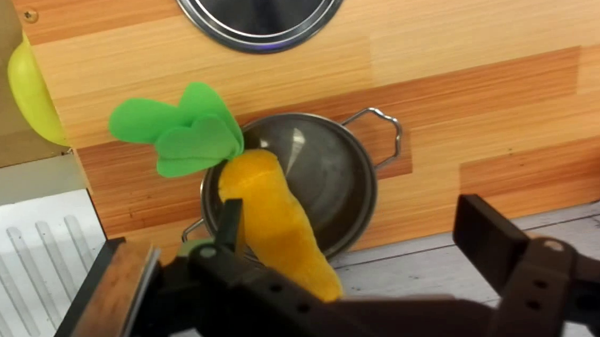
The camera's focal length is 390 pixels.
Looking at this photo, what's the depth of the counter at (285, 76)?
8.7in
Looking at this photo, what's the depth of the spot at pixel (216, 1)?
8.0in
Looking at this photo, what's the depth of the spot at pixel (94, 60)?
8.2in
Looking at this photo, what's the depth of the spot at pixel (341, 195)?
9.2in
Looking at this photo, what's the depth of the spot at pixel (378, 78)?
9.0in
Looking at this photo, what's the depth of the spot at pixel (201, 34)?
8.3in
